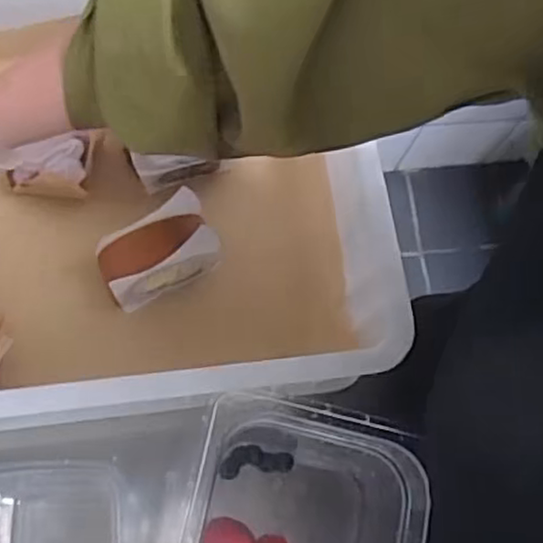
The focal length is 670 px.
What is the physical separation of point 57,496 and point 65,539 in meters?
0.031

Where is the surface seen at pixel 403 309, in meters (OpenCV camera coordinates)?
(0.084, 0.026, 0.443)

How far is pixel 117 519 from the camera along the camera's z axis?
467 millimetres

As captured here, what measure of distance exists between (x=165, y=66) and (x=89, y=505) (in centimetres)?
31.1

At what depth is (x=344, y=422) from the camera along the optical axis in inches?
16.43

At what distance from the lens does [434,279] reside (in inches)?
56.04

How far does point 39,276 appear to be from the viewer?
0.487 m

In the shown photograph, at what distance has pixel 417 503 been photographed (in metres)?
0.416

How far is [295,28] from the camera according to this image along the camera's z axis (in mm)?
291

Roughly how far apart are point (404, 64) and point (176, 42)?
0.114 m

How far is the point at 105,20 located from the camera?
0.334 meters

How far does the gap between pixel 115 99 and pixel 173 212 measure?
0.132 meters

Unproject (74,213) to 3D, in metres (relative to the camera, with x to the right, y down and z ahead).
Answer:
(-0.152, -0.044, 0.498)

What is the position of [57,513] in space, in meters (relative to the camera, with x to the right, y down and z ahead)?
(-0.155, 0.175, 0.456)

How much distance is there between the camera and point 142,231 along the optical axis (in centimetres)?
45.2

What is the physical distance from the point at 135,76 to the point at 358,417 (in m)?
0.242

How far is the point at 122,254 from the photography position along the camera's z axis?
44.2 centimetres
